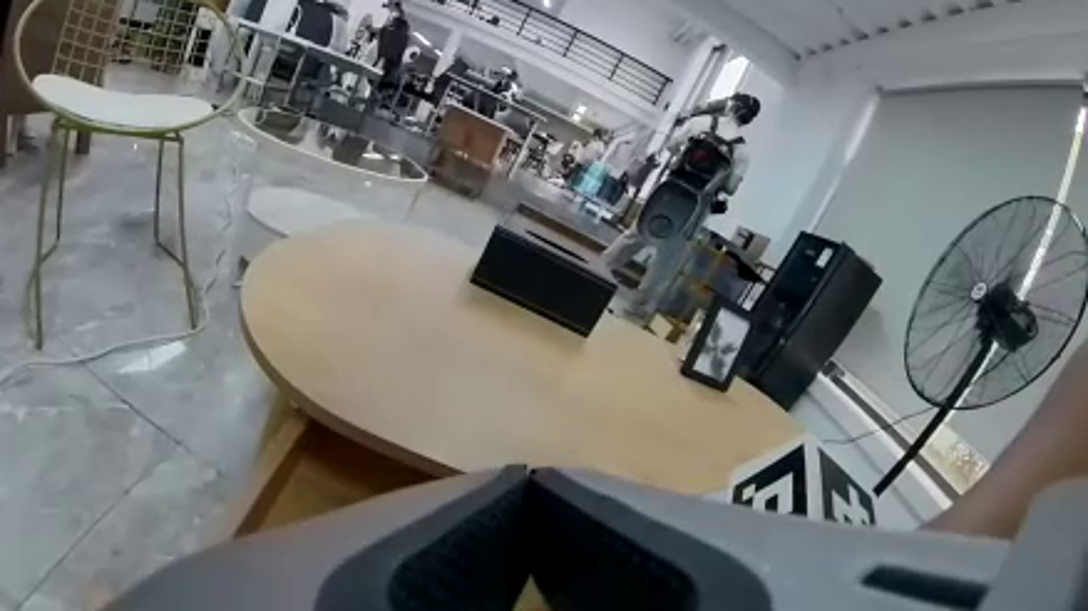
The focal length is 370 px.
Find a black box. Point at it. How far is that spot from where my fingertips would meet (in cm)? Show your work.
Where the fingertips would meet: pixel (552, 455), depth ≈ 11.0 cm
Black box: pixel (547, 276), depth ≈ 55.6 cm
Forward = object depth − fingertip depth = 55.6 − 11.0 = 44.6 cm
Right of the fingertips ≈ 2.3 cm
Down from the fingertips ≈ -6.2 cm
Total distance = √(forward² + right² + down²) = √(44.6² + 2.3² + (-6.2)²) = 45.1 cm
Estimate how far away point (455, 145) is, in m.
3.41
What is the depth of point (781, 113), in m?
3.32
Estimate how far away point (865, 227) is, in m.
2.13
